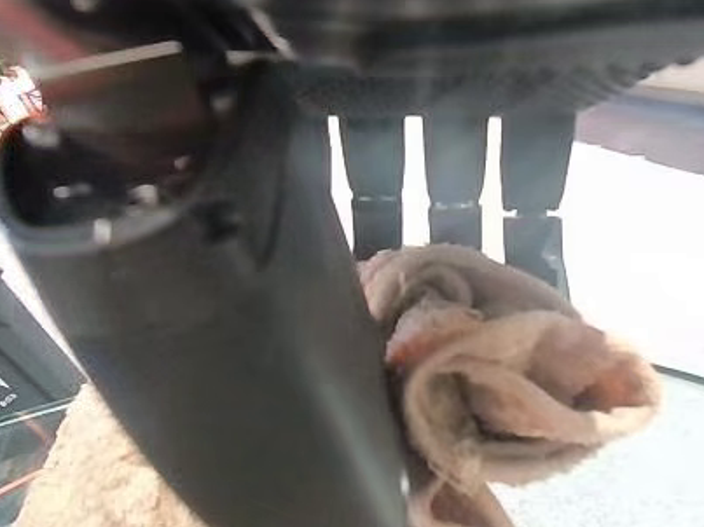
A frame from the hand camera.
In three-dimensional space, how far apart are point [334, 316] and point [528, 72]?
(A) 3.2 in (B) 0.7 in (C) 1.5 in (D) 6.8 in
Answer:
C
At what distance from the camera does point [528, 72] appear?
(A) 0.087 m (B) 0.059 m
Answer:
B
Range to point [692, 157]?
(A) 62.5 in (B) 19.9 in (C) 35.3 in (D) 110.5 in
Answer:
C
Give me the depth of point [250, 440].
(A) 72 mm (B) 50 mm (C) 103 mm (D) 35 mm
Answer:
A
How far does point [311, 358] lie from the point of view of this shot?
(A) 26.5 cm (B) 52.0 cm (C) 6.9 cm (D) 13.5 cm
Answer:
C
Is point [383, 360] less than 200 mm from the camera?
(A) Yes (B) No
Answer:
A
